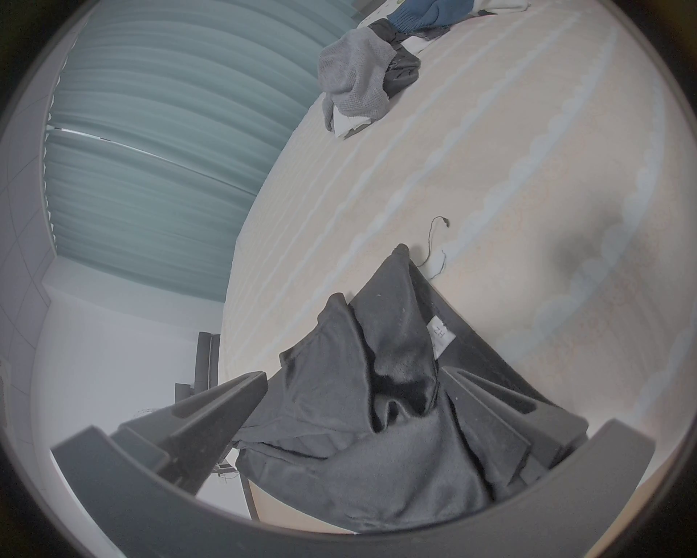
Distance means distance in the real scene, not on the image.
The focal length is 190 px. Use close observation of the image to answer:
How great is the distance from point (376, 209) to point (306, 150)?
47.2cm

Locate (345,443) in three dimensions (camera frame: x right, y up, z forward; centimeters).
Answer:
(-0.2, -14.1, 13.1)

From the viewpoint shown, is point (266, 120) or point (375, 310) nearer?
point (375, 310)

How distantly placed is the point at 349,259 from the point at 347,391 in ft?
0.427

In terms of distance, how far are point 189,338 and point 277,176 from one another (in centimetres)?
223.8

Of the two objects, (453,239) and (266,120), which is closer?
(453,239)

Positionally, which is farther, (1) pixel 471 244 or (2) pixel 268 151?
(2) pixel 268 151

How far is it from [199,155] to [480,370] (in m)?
1.749

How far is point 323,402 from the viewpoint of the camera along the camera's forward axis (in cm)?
15.8

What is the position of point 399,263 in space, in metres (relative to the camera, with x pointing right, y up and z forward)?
(0.037, 0.012, 0.136)

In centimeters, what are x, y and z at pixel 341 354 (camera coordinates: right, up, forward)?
(-0.6, -6.6, 15.9)

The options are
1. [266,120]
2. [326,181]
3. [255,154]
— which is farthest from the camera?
[255,154]

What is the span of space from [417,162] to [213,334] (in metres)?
2.654

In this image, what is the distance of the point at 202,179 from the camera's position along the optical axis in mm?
1123

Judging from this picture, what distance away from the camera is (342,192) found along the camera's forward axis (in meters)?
0.253

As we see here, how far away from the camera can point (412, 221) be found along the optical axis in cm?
15.5

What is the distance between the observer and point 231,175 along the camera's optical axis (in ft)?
3.903

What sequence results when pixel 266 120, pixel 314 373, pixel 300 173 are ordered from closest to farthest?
pixel 314 373 → pixel 300 173 → pixel 266 120

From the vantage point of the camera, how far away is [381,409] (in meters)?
0.108

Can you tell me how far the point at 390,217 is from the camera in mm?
174

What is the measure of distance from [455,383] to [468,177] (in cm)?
14.4

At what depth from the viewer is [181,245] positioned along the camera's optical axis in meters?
1.434

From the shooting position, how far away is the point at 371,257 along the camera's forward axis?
181 mm
